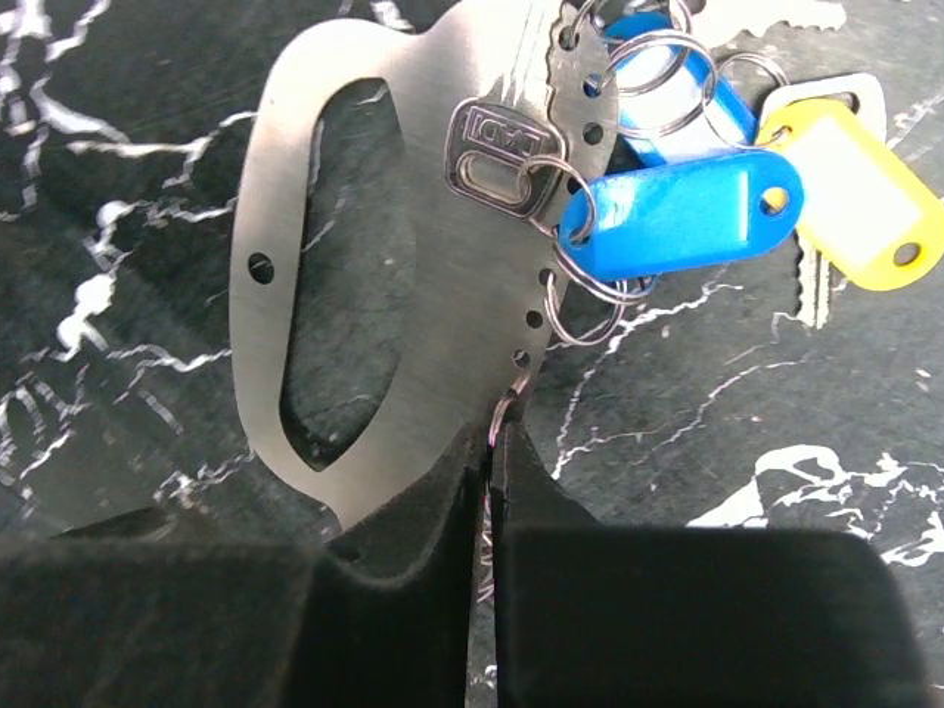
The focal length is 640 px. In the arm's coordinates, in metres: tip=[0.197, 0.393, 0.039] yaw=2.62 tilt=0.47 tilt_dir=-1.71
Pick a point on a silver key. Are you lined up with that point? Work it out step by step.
Silver key: at (859, 84)
Going straight down, the gripper lands at: (505, 399)
Error right in the picture ~ 0.071 m
Error up in the picture ~ 0.075 m
Picture right, in the arm's axes = (cos(yaw), sin(yaw)) = (cos(2.62), sin(2.62)) = (-0.867, 0.498)
Picture up, in the arm's axes = (-sin(yaw), cos(yaw)) = (-0.498, -0.867)
Move = error right * picture right + error up * picture up = 0.071 * (-0.867, 0.498) + 0.075 * (-0.498, -0.867) = (-0.099, -0.030) m
Goal = tip + move = (0.197, 0.393) + (-0.099, -0.030) = (0.098, 0.363) m
Length of the move = sqrt((-0.099)**2 + (-0.030)**2) = 0.103 m
Lined up (within 0.02 m)? 0.103 >= 0.02, so no
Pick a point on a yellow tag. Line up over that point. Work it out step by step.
Yellow tag: at (875, 220)
Going straight down, the gripper lands at: (505, 399)
Error right in the picture ~ 0.077 m
Error up in the picture ~ 0.050 m
Picture right, in the arm's axes = (cos(yaw), sin(yaw)) = (cos(2.62), sin(2.62)) = (-0.867, 0.498)
Picture up, in the arm's axes = (-sin(yaw), cos(yaw)) = (-0.498, -0.867)
Move = error right * picture right + error up * picture up = 0.077 * (-0.867, 0.498) + 0.050 * (-0.498, -0.867) = (-0.092, -0.005) m
Goal = tip + move = (0.197, 0.393) + (-0.092, -0.005) = (0.105, 0.388) m
Length of the move = sqrt((-0.092)**2 + (-0.005)**2) = 0.092 m
Lined up already (within 0.02 m)? 0.092 >= 0.02, so no
